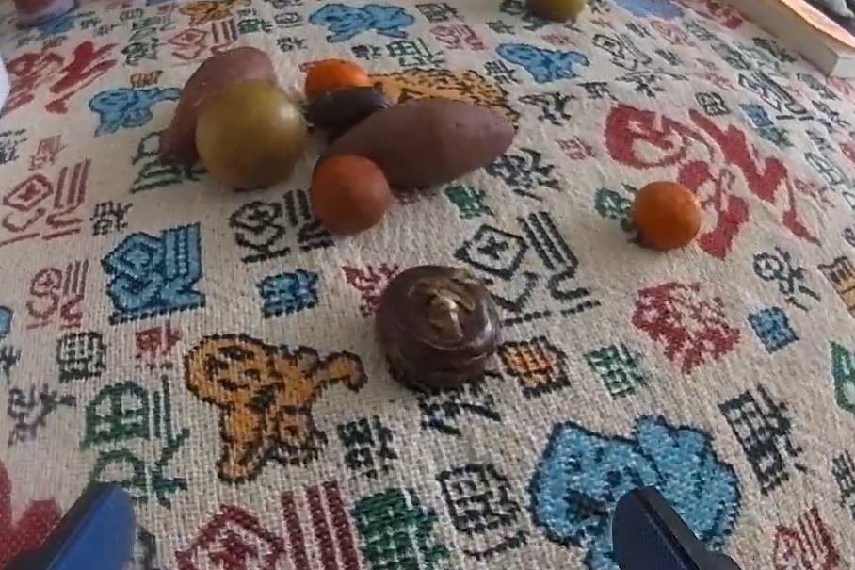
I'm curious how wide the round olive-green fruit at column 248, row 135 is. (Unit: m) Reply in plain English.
The width of the round olive-green fruit at column 248, row 135 is 0.047 m.
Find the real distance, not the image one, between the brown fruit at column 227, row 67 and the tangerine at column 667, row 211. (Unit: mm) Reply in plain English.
As the crow flies, the brown fruit at column 227, row 67 to the tangerine at column 667, row 211 is 217 mm.
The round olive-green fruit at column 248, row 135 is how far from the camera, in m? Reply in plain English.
Looking through the camera, the round olive-green fruit at column 248, row 135 is about 0.227 m away.
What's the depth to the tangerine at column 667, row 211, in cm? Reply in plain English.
From the viewpoint of this photo, the tangerine at column 667, row 211 is 21.8 cm away.
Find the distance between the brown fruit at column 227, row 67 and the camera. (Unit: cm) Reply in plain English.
Along the camera's viewing axis, the brown fruit at column 227, row 67 is 26.5 cm out.
